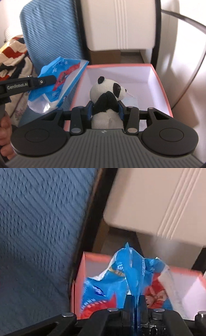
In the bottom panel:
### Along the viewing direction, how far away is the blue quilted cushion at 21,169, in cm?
About 33.1 cm.

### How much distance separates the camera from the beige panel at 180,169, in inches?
About 14.2 in.

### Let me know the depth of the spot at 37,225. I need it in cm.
About 39.2 cm.

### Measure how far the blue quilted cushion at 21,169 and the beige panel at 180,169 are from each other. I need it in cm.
About 30.2 cm.

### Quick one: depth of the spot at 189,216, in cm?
About 42.1 cm.

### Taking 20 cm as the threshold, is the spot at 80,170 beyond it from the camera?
Yes.

